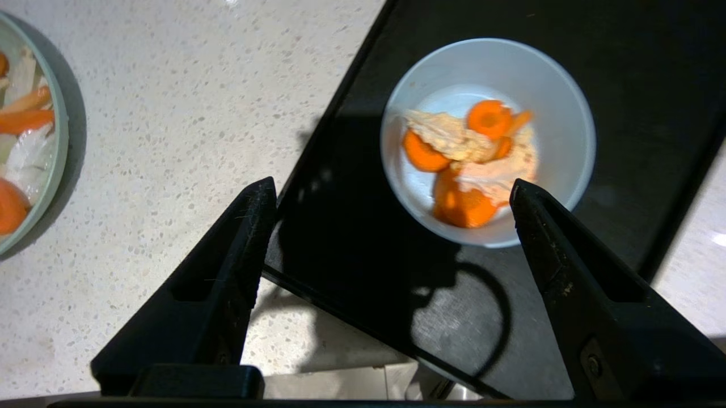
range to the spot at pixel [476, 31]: 27 centimetres
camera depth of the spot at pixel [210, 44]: 27 centimetres
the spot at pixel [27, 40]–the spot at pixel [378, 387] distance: 34 centimetres
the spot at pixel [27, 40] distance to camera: 25 centimetres
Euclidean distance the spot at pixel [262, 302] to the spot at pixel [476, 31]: 25 centimetres
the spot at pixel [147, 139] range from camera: 27 centimetres
